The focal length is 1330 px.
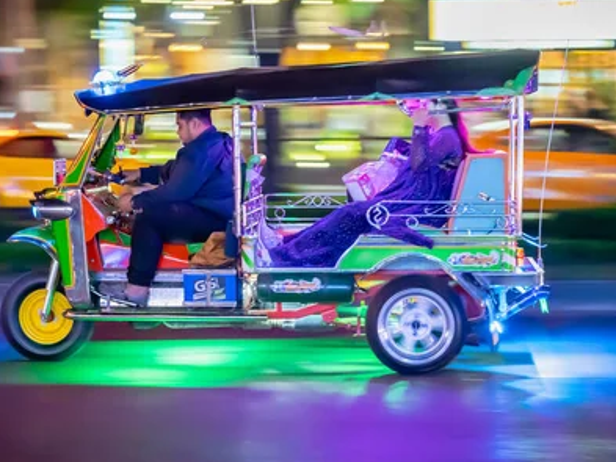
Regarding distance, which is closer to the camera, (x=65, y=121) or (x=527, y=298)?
(x=527, y=298)

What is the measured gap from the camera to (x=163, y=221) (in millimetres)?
9519

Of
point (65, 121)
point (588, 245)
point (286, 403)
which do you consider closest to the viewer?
point (286, 403)

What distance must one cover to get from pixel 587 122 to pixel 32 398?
1275 cm

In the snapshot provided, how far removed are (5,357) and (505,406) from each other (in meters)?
3.97

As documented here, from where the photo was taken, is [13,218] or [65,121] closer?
[13,218]

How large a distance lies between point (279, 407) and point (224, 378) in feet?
3.47

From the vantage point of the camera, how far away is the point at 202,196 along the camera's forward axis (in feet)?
31.8

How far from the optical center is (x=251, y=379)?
30.1 feet

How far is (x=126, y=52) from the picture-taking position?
17.9 m

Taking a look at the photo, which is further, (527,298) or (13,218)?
(13,218)

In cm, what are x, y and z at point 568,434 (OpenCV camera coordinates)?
(146, 114, 755)

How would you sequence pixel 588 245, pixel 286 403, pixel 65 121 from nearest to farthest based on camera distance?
1. pixel 286 403
2. pixel 588 245
3. pixel 65 121

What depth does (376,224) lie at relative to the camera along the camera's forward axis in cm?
925

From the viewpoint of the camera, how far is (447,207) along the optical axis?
942cm

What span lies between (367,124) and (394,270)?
11.0m

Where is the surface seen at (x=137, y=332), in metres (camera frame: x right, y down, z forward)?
(-1.46, 0.87, 11.36)

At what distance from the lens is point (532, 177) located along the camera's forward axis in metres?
19.0

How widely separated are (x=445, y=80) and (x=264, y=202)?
170cm

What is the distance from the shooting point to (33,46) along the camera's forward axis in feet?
62.4

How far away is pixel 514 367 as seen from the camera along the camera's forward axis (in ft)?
31.7

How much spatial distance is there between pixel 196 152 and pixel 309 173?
829 centimetres

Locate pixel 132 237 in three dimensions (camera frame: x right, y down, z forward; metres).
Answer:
(-1.26, 0.05, 9.55)
